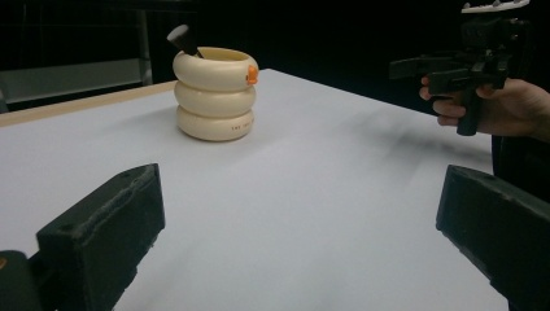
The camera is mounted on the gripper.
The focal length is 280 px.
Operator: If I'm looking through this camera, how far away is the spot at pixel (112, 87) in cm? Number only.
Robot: 173.6
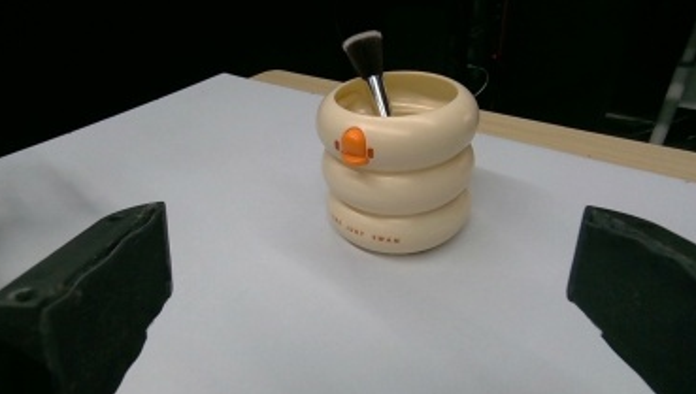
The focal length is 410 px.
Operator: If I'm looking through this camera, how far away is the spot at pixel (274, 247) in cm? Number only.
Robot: 29.6
